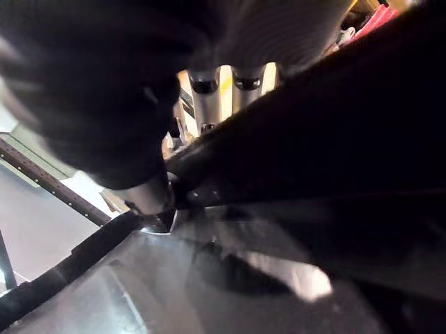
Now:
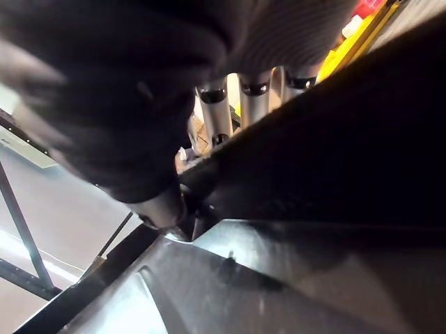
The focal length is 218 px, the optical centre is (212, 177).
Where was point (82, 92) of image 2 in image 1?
on the gripper
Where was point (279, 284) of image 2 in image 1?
on the gripper
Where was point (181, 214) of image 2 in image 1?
on the gripper
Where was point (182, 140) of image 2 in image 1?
on the gripper
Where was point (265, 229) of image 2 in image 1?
on the gripper
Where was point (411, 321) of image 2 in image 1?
on the gripper
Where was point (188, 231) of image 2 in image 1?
on the gripper
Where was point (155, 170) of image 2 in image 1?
on the gripper
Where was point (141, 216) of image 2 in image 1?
on the gripper
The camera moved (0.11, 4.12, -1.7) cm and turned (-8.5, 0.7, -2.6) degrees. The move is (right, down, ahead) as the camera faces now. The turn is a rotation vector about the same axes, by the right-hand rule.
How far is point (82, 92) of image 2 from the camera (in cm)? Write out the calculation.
In image 1: it moves with the camera, so can't triangulate
Depth by eye ~ 4.8 cm
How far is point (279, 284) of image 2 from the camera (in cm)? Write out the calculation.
In image 1: it moves with the camera, so can't triangulate
Depth by eye ~ 7.5 cm
